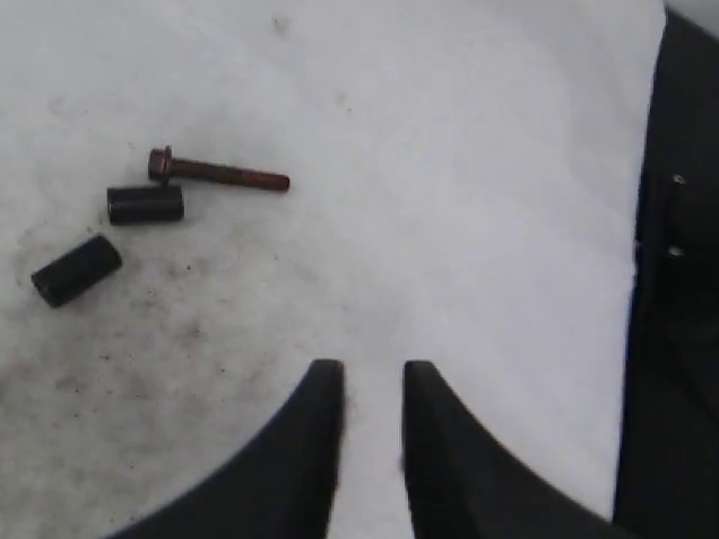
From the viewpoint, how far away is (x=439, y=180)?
0.350m

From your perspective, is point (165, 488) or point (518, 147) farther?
point (518, 147)

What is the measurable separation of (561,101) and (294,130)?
0.722 ft

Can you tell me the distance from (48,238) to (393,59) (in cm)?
24.3

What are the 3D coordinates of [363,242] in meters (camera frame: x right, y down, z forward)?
(0.002, -0.015, 0.313)

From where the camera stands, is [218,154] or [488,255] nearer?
[218,154]

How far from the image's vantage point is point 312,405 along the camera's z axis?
0.095m

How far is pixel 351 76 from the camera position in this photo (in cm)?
35.8

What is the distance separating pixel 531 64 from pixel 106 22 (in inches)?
11.80

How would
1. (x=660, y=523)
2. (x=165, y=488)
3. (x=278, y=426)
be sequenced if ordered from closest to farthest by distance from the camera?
(x=278, y=426), (x=165, y=488), (x=660, y=523)

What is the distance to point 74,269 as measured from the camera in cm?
24.2

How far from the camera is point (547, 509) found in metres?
0.068

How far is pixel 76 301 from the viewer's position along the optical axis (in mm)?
250

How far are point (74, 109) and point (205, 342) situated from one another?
13.8 cm

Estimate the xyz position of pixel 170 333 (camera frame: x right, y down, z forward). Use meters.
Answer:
(-0.087, 0.029, 0.259)

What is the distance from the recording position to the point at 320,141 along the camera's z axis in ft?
1.081

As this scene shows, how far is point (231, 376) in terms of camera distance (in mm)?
261

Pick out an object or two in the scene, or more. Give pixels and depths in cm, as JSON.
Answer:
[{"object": "loose bolt", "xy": [218, 174], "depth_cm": 28.8}, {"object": "bench", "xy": [450, 133], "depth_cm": 36.9}]
